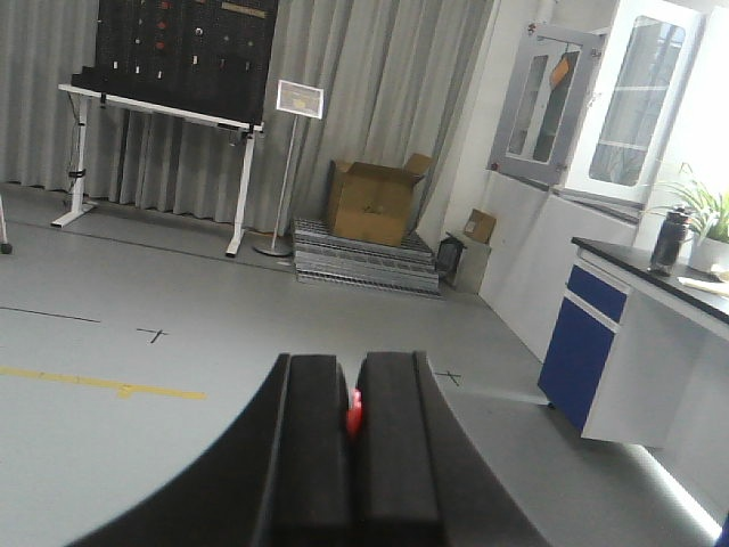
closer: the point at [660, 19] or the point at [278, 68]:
point at [660, 19]
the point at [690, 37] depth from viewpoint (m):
2.23
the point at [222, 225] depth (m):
4.23
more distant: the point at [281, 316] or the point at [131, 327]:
point at [281, 316]
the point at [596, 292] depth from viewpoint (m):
2.19
